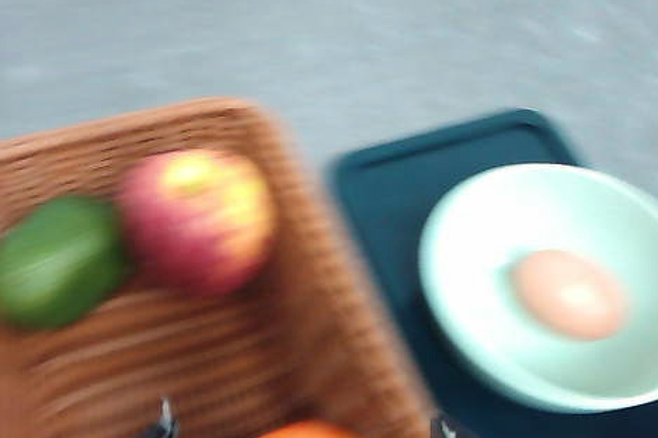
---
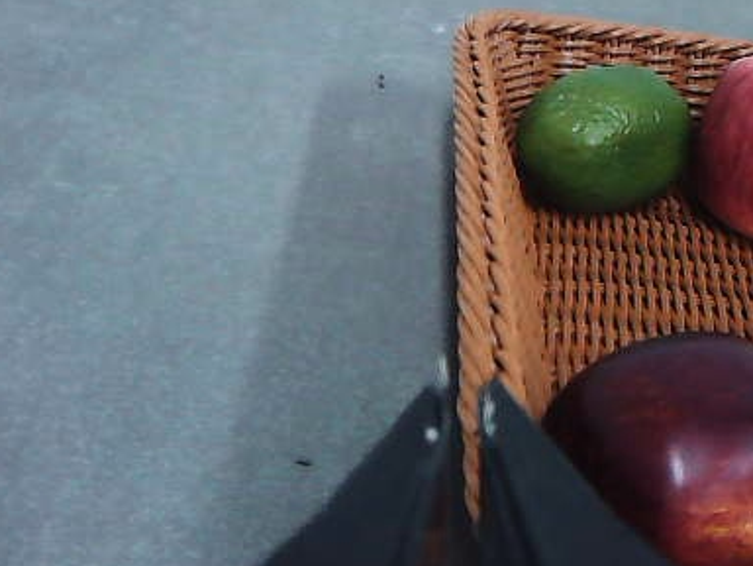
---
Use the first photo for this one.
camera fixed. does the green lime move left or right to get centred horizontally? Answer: Right.
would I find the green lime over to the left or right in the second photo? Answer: Right.
